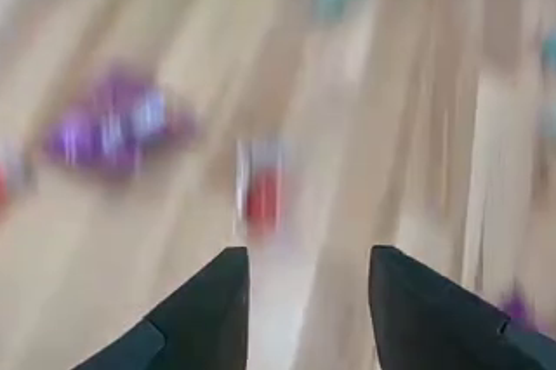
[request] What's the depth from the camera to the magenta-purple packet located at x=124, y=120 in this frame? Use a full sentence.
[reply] The camera sees the magenta-purple packet located at x=124, y=120 at a depth of 358 millimetres.
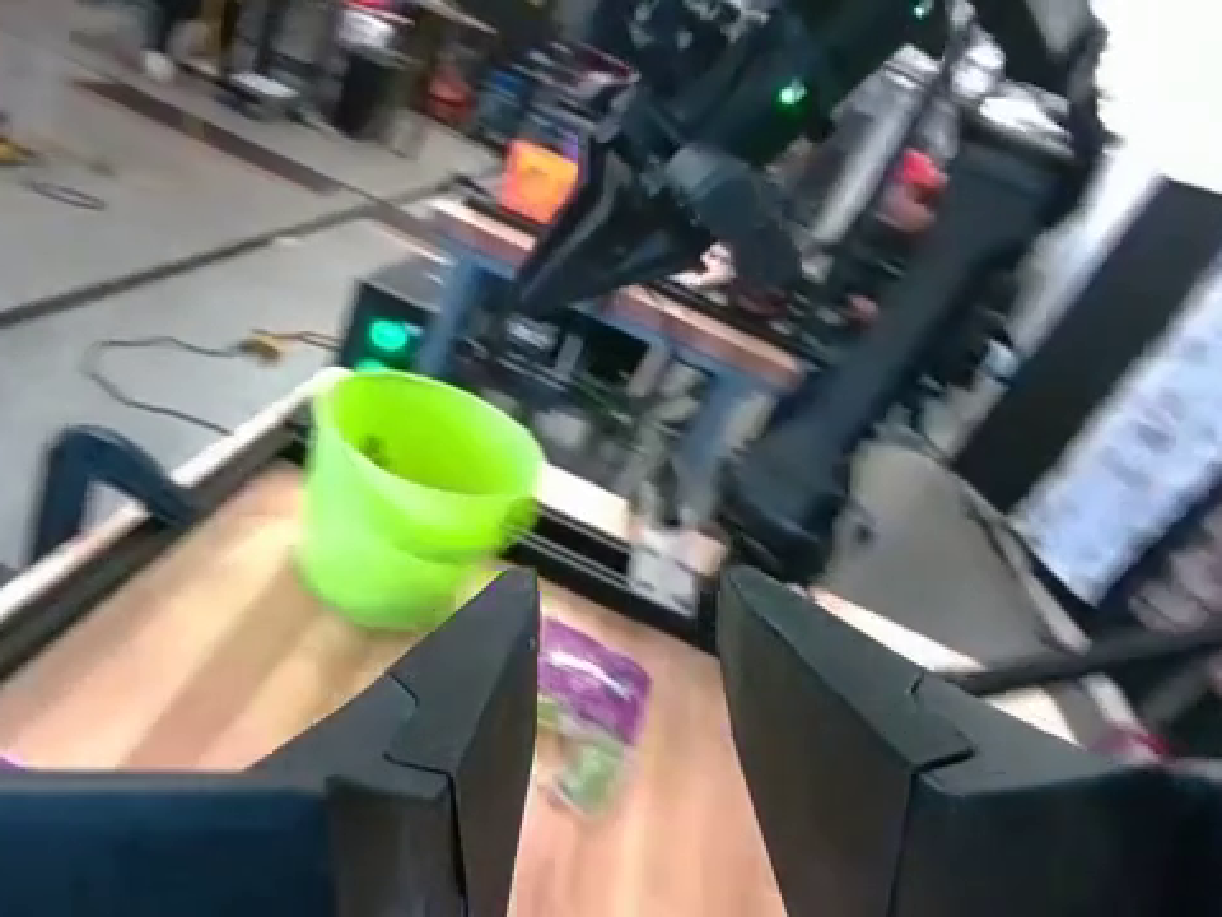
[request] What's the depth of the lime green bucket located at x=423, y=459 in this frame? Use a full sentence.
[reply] The camera sees the lime green bucket located at x=423, y=459 at a depth of 584 millimetres.
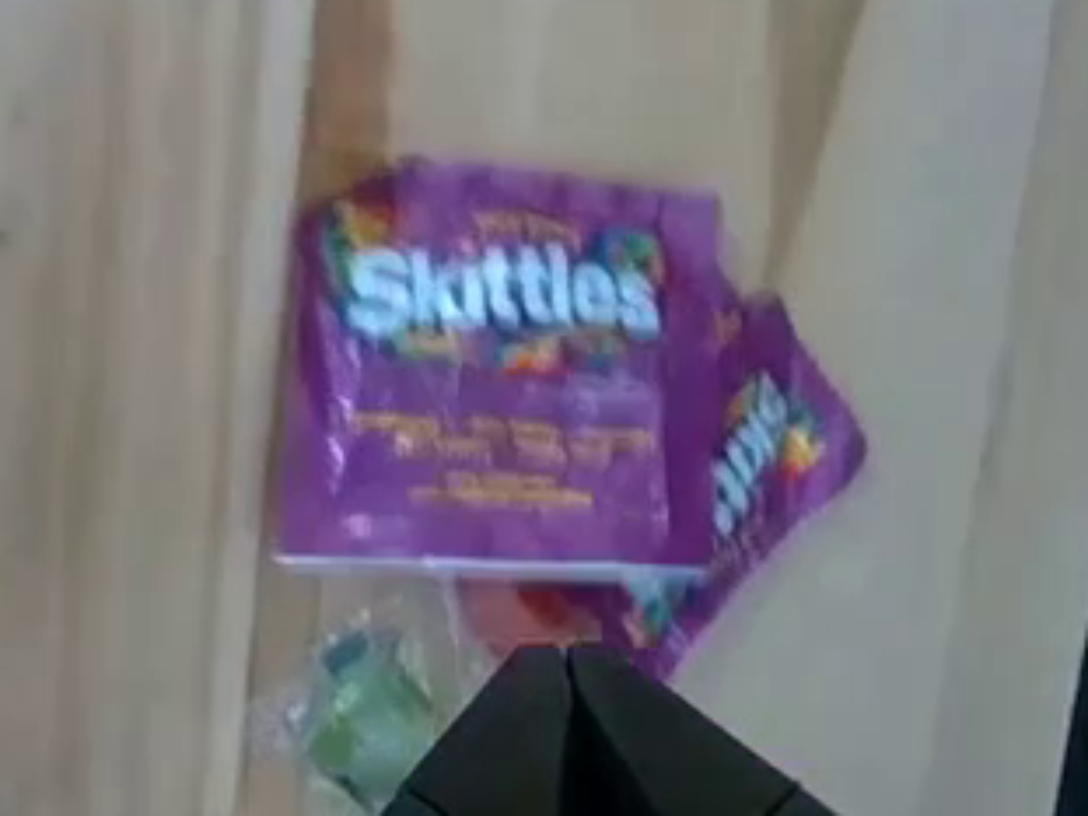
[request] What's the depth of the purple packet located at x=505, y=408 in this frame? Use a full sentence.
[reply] The camera sees the purple packet located at x=505, y=408 at a depth of 203 millimetres.
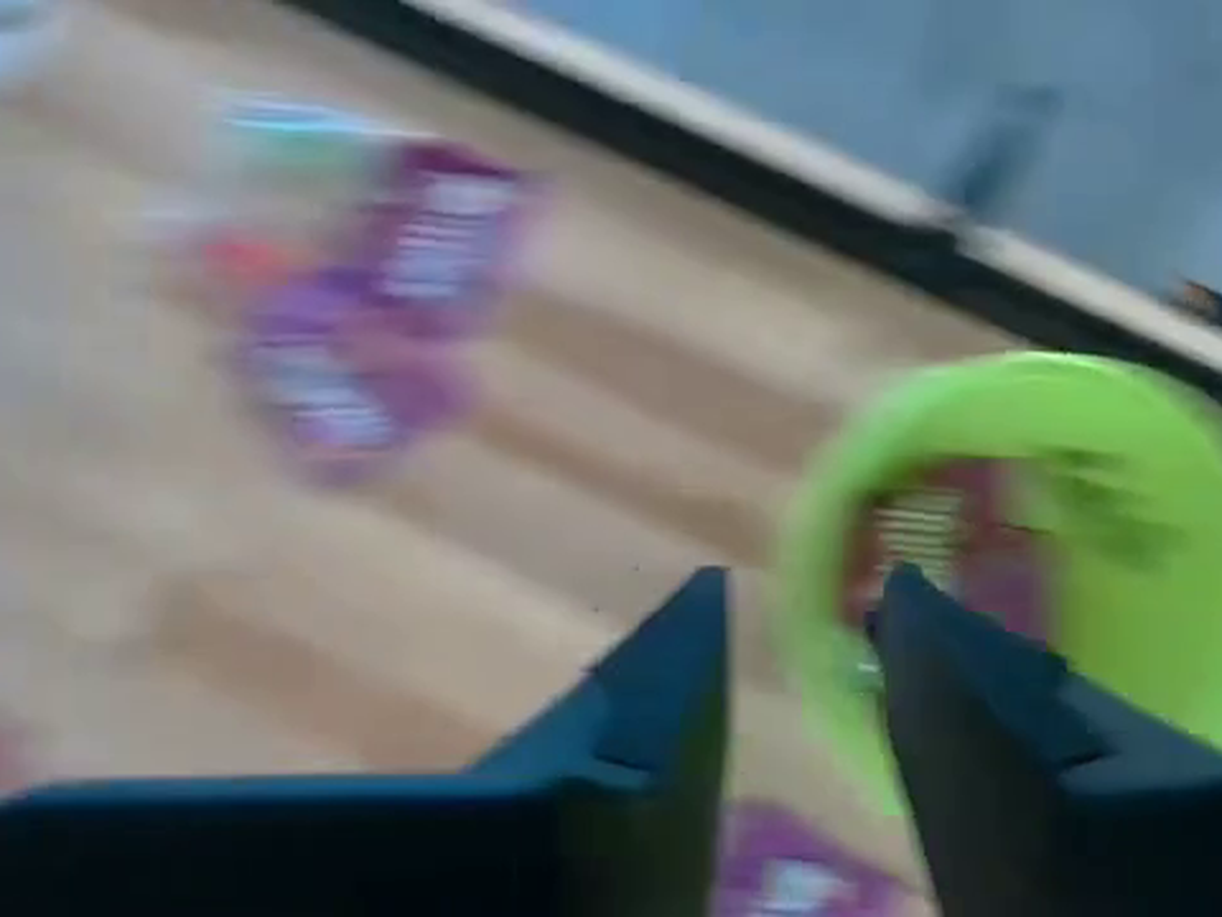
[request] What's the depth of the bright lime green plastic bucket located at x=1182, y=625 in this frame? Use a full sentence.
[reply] The camera sees the bright lime green plastic bucket located at x=1182, y=625 at a depth of 280 millimetres.
